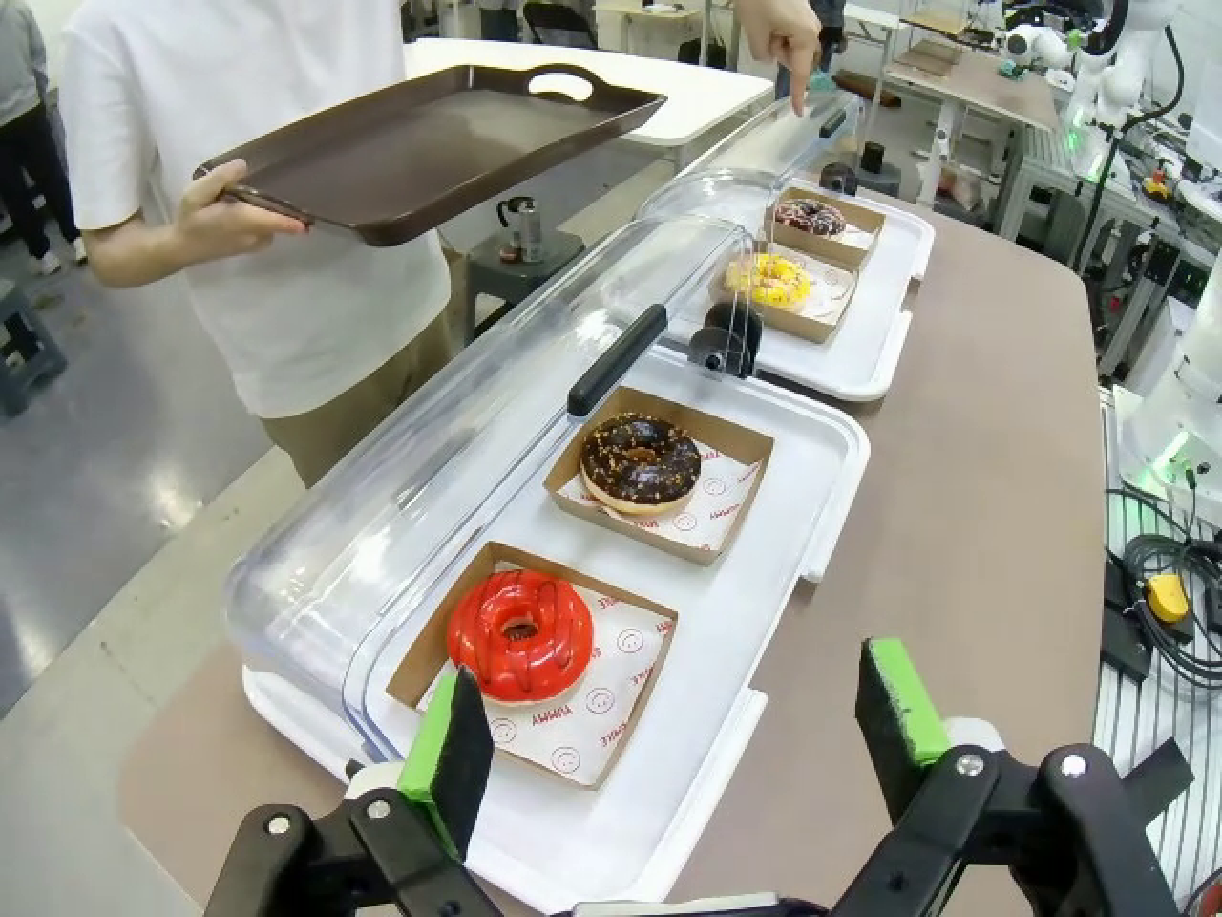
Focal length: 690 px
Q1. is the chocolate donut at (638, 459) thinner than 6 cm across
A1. No.

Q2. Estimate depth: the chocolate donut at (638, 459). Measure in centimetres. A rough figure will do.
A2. 52 cm.

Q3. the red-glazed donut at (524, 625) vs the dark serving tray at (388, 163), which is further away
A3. The dark serving tray.

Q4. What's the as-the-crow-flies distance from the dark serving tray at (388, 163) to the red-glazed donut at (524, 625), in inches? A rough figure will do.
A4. 16 in.

